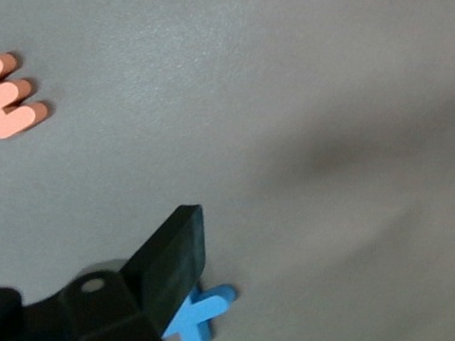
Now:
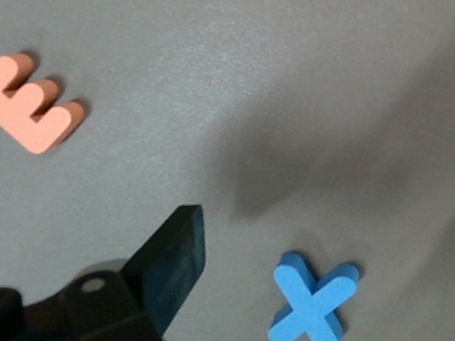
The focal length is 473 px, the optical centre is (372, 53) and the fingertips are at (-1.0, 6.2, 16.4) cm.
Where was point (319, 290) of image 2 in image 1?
[198, 302]
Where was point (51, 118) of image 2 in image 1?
[18, 113]
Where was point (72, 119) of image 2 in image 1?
[36, 116]
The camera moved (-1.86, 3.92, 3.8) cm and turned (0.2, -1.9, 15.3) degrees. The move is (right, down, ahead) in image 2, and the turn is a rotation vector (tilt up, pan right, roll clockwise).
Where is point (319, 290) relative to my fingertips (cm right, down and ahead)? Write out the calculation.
In image 1: (198, 302)
Lens distortion: small
Without the rotation = (198, 302) rotated by (-0.2, 1.9, -15.3) degrees = (286, 337)
Parallax in y = 337 - 290 = 47 px
Pixels from centre = 337 - 53 = 284 px
Depth = (focal length × move down - pixels from centre × move ahead) / parallax = (473 × 3.92 - 284 × 3.8) / 47 = (1854.16 - 1079.2) / 47 = 774.96 / 47 = 16.5 cm
Right of the camera = (x - centre x) × depth / focal length = (319 - 372) × 16.5 / 473 = -1.8 cm
Down from the camera = (y - centre y) × depth / focal length = (290 - 53) × 16.5 / 473 = 8.3 cm
From the fingertips = (right, down, depth) - fingertips = (-1.8, 8.3, 16.5) - (-1.0, 6.2, 16.4) = (-0.8, 2.1, 0.1) cm
Between the fingers? no
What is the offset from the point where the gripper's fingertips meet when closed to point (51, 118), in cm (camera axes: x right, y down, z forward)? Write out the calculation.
In image 1: (18, 113)
Lens distortion: small
Without the rotation = (18, 113) rotated by (-0.2, 1.9, -15.3) degrees = (69, 200)
Parallax in y = 200 - 118 = 82 px
Pixels from centre = 200 - 53 = 147 px
Depth = (focal length × move down - pixels from centre × move ahead) / parallax = (473 × 3.92 - 147 × 3.8) / 82 = (1854.16 - 558.6) / 82 = 1295.56 / 82 = 15.8 cm
Right of the camera ≈ -10.9 cm
Down from the camera ≈ 2.2 cm
From the fingertips = (right, down, depth) - fingertips = (-10.9, 2.2, 15.8) - (-1.0, 6.2, 16.4) = (-9.9, -4.0, -0.6) cm
Between the fingers? no
